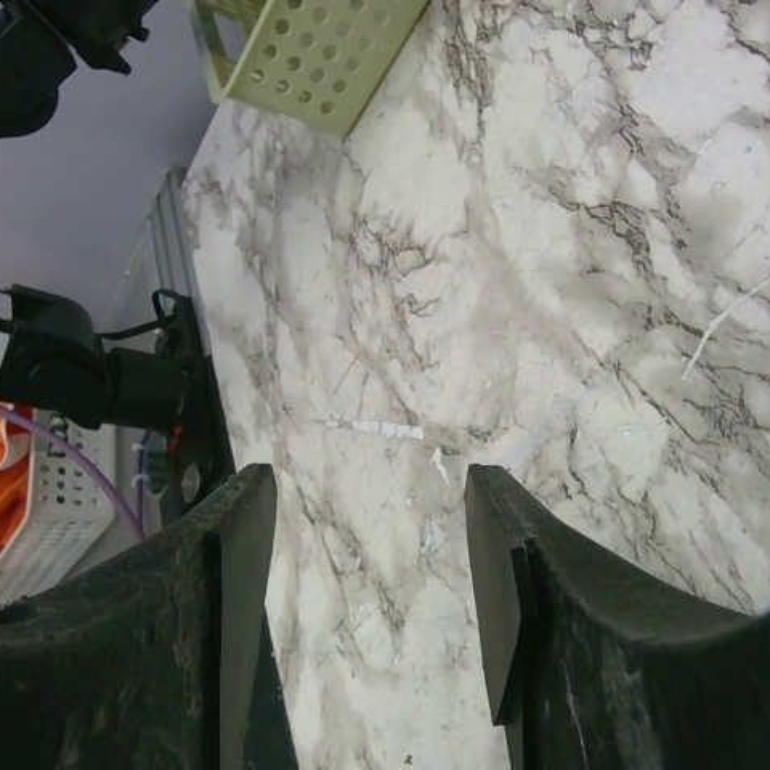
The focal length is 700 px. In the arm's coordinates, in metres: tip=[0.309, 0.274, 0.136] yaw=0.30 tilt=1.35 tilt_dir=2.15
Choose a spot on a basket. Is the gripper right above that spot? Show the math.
Basket: pixel (321, 48)
Going straight down, the gripper lands at: (679, 525)
Error right in the picture ≈ -0.143 m
Error up in the picture ≈ 0.280 m
Picture right, in the arm's axes = (cos(yaw), sin(yaw)) = (cos(0.30), sin(0.30)) = (0.955, 0.296)
Picture up, in the arm's axes = (-sin(yaw), cos(yaw)) = (-0.296, 0.955)
Move = error right * picture right + error up * picture up = -0.143 * (0.955, 0.296) + 0.280 * (-0.296, 0.955) = (-0.219, 0.225) m
New position = tip + move = (0.309, 0.274) + (-0.219, 0.225) = (0.090, 0.499) m
Distance to move = sqrt((-0.219)^2 + 0.225^2) = 0.314 m
Lined up (within 0.02 m)? 0.314 >= 0.02, so no
